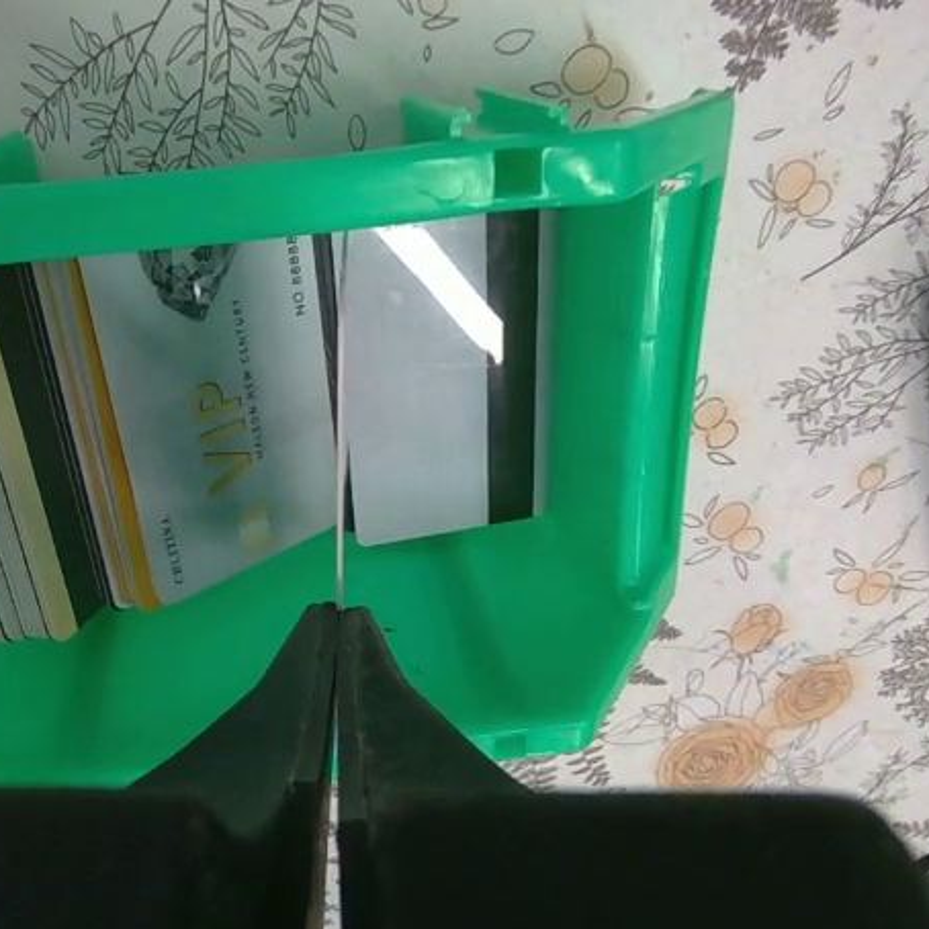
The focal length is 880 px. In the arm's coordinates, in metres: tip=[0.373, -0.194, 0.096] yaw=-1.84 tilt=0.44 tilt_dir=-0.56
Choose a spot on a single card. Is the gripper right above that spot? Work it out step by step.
Single card: pixel (340, 410)
Going straight down, the gripper lands at: (304, 451)
Offset right in the picture ≈ 0.009 m
Offset up in the picture ≈ 0.009 m
Picture right, in the arm's axes = (cos(yaw), sin(yaw)) = (cos(-1.84), sin(-1.84)) = (-0.266, -0.964)
Picture up, in the arm's axes = (-sin(yaw), cos(yaw)) = (0.964, -0.266)
Move = offset right · picture right + offset up · picture up = 0.009 · (-0.266, -0.964) + 0.009 · (0.964, -0.266) = (0.006, -0.011) m
Target = tip + move = (0.373, -0.194) + (0.006, -0.011) = (0.379, -0.205) m
Length of the move = √(0.006² + (-0.011)²) = 0.013 m
Lined up (within 0.02 m)? 0.013 < 0.02, so yes
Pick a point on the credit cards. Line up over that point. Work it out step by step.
Credit cards: pixel (95, 440)
Going straight down, the gripper lands at: (304, 451)
Offset right in the picture ≈ -0.045 m
Offset up in the picture ≈ 0.012 m
Picture right, in the arm's axes = (cos(yaw), sin(yaw)) = (cos(-1.84), sin(-1.84)) = (-0.266, -0.964)
Picture up, in the arm's axes = (-sin(yaw), cos(yaw)) = (0.964, -0.266)
Move = offset right · picture right + offset up · picture up = -0.045 · (-0.266, -0.964) + 0.012 · (0.964, -0.266) = (0.024, 0.040) m
Target = tip + move = (0.373, -0.194) + (0.024, 0.040) = (0.397, -0.154) m
Length of the move = √(0.024² + 0.040²) = 0.047 m
Lined up already (within 0.02 m)? 0.047 ≥ 0.02, so no
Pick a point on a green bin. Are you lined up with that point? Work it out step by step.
Green bin: pixel (197, 195)
Going straight down, the gripper lands at: (304, 451)
Offset right in the picture ≈ -0.019 m
Offset up in the picture ≈ 0.066 m
Picture right, in the arm's axes = (cos(yaw), sin(yaw)) = (cos(-1.84), sin(-1.84)) = (-0.266, -0.964)
Picture up, in the arm's axes = (-sin(yaw), cos(yaw)) = (0.964, -0.266)
Move = offset right · picture right + offset up · picture up = -0.019 · (-0.266, -0.964) + 0.066 · (0.964, -0.266) = (0.069, 0.001) m
Target = tip + move = (0.373, -0.194) + (0.069, 0.001) = (0.442, -0.193) m
Length of the move = √(0.069² + 0.001²) = 0.069 m
Lined up (within 0.02 m)? 0.069 ≥ 0.02, so no
